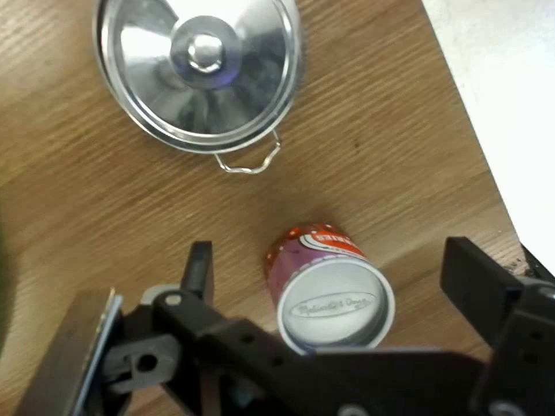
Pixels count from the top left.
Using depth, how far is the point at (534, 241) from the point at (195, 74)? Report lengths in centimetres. Approximately 112.3 centimetres.
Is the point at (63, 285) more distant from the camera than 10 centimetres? Yes.
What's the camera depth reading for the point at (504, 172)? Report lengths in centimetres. Approximately 103.0 centimetres.
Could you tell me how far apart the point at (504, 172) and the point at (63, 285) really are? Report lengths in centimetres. Approximately 102.6 centimetres.
